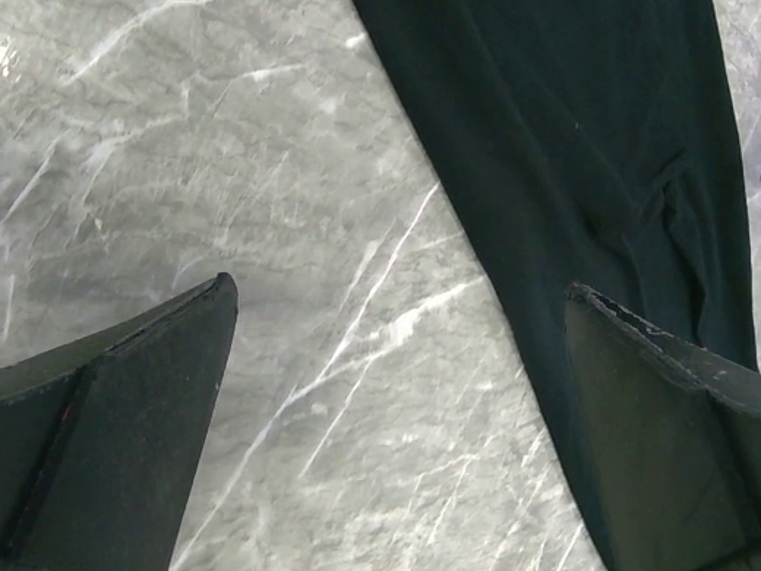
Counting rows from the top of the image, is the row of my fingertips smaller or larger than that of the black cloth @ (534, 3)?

Larger.

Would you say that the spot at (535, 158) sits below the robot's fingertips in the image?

No.

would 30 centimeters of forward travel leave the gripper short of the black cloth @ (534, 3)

no

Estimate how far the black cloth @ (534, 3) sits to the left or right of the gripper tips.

2.5 inches right.

